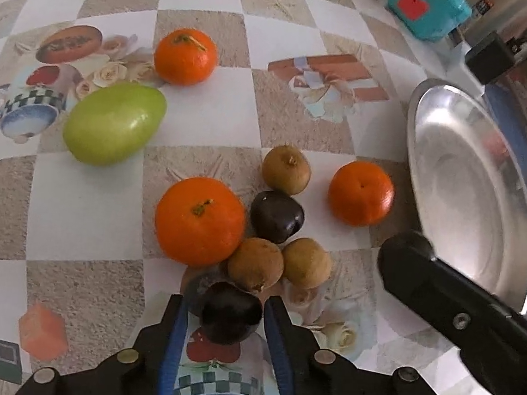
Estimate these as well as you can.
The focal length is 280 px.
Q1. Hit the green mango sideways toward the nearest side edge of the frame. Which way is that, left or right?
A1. left

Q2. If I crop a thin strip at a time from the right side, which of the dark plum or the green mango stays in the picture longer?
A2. the green mango

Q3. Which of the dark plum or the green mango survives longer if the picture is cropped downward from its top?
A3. the dark plum

